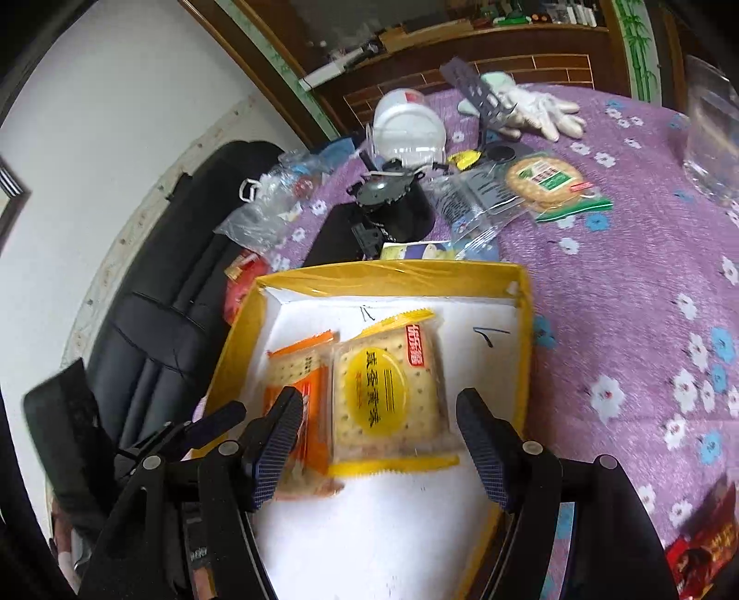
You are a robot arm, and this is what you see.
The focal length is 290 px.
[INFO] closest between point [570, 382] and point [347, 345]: point [570, 382]
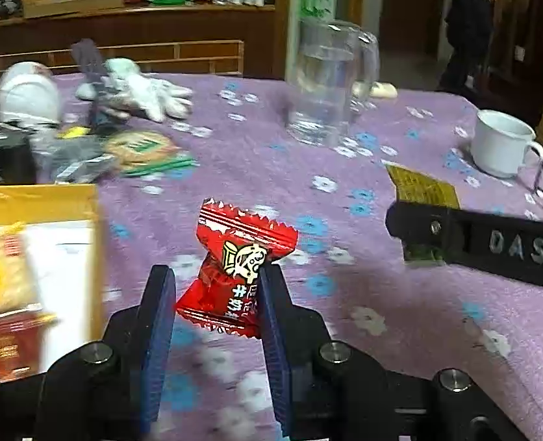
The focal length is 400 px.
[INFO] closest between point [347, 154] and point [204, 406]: point [204, 406]
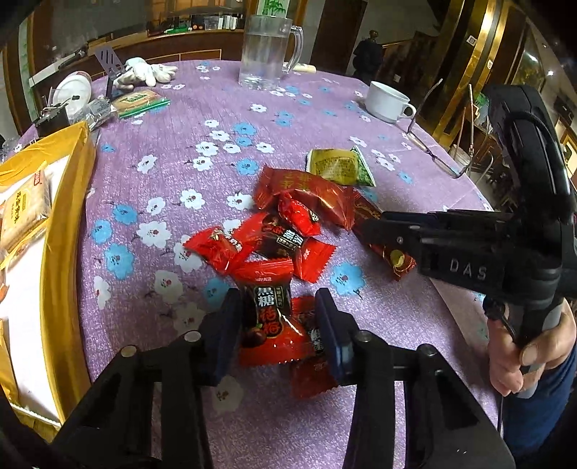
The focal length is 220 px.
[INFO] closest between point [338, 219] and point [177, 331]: point [177, 331]
